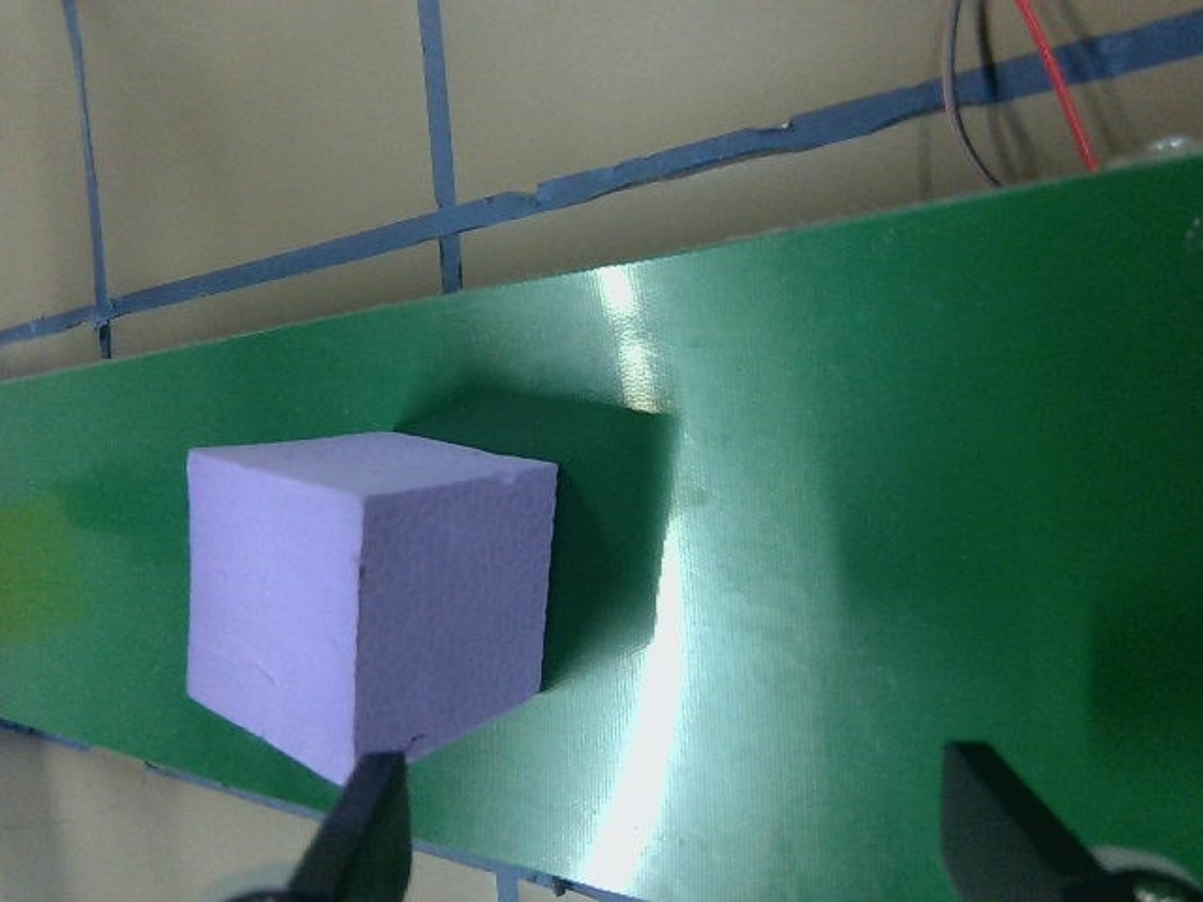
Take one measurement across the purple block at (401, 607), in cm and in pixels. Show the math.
Physical size ≈ 8.2 cm
Endpoints: (190, 607), (544, 607)
Size in pixels = 544 - 190 = 354 px
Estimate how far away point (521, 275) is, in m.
0.298
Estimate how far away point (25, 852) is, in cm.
55.8
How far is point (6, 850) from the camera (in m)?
0.574
